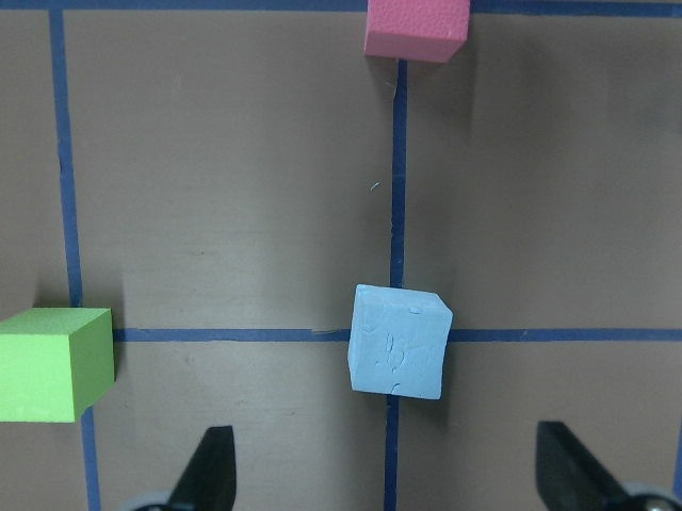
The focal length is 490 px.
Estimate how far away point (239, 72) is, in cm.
34.4
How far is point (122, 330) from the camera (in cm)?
37.8
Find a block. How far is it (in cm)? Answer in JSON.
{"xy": [55, 350], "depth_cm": 32.5}
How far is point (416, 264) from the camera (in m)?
0.37
